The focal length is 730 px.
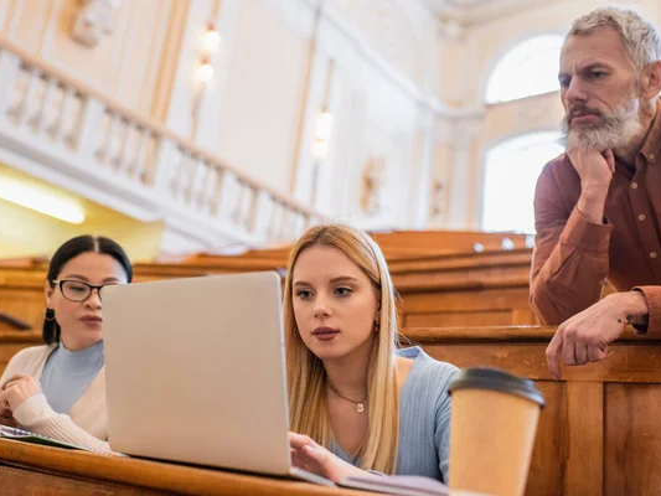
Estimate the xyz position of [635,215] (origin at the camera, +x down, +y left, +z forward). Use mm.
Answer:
(-52, -481, 1157)

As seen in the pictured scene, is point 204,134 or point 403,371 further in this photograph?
point 204,134

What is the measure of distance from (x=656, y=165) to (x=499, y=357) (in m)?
0.39

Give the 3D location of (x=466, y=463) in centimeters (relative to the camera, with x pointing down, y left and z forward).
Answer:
(18, -11, 60)

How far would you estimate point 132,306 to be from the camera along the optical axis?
2.43 ft

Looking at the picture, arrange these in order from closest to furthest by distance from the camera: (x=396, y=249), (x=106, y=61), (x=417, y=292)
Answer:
(x=417, y=292), (x=396, y=249), (x=106, y=61)

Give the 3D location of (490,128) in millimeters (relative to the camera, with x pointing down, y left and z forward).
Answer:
(-1181, -1578, 7231)

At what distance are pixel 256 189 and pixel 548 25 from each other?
3.52 metres

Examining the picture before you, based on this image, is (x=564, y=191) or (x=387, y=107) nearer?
(x=564, y=191)

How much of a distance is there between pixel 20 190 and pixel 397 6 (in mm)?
4672

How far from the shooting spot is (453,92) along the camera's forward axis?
7725 mm

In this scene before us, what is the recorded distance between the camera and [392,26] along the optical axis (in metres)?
7.29

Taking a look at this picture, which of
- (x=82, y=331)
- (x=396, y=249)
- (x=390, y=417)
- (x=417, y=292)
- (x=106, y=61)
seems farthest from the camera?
(x=106, y=61)

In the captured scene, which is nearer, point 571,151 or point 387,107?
point 571,151

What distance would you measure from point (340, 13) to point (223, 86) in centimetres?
172

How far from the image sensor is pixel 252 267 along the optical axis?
2.73 meters

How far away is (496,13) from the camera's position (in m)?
7.44

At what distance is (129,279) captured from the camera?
4.79 feet

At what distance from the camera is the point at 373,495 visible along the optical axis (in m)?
0.52

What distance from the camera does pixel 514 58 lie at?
7.22m

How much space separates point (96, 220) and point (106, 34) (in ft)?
3.96

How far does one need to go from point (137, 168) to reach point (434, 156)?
417 cm

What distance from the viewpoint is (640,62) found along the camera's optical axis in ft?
3.76
